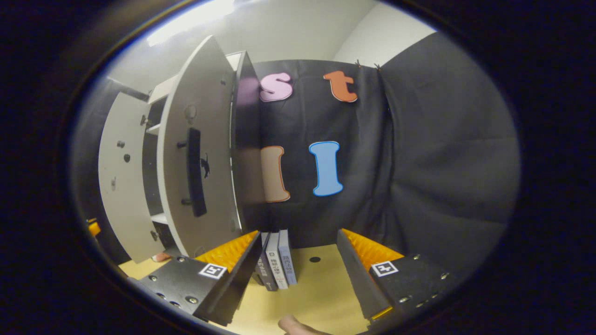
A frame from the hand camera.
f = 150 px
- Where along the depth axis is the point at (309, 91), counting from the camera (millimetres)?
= 742
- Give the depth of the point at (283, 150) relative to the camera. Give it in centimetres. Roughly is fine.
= 75
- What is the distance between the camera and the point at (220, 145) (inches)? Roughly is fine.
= 14
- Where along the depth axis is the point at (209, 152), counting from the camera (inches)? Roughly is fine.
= 12
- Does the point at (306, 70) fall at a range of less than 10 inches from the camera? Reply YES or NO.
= NO
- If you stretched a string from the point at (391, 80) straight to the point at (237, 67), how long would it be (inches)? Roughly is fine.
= 35
